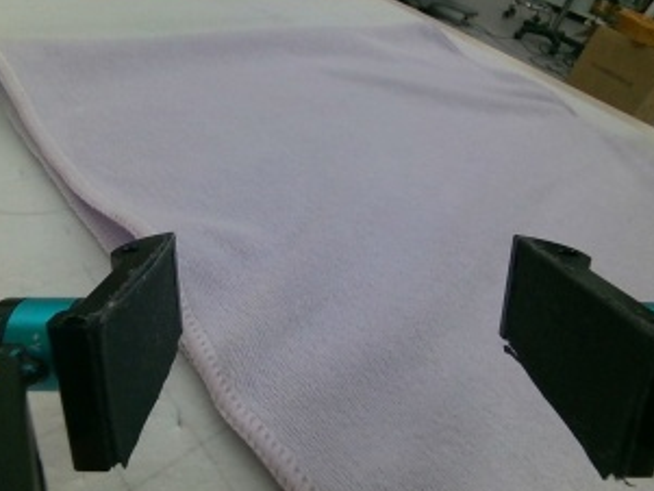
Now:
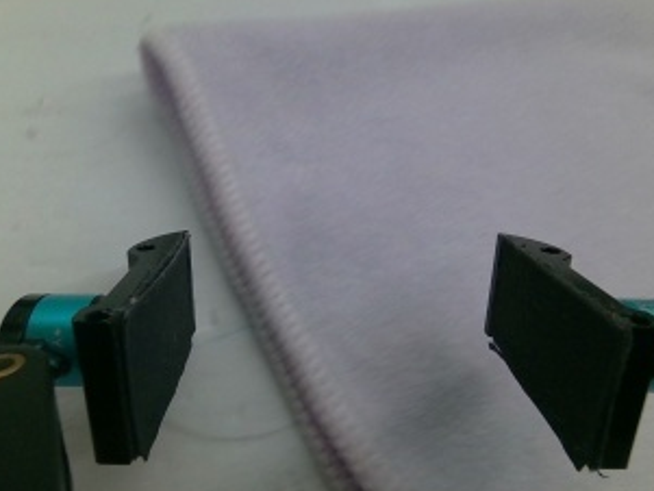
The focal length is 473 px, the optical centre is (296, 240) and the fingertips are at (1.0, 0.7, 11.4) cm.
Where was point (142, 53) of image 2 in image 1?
out of view
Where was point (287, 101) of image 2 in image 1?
[86, 95]
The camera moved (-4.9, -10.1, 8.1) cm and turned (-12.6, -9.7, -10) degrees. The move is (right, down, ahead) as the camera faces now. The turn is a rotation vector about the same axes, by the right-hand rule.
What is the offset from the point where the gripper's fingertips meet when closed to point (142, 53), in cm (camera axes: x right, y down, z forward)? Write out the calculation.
Match in image 1: out of view, so can't triangulate
Depth ≈ 15.0 cm
Right of the camera = (x − centre x) × depth ÷ focal length = (142 − 296) × 15.0 ÷ 473 = -4.9 cm
Down from the camera = (y − centre y) × depth ÷ focal length = (53 − 240) × 15.0 ÷ 473 = -5.9 cm
From the fingertips = (right, down, depth) − fingertips = (-4.9, -5.9, 15.0) − (1.0, 0.7, 11.4) = (-5.9, -6.6, 3.6) cm
Between the fingers? no
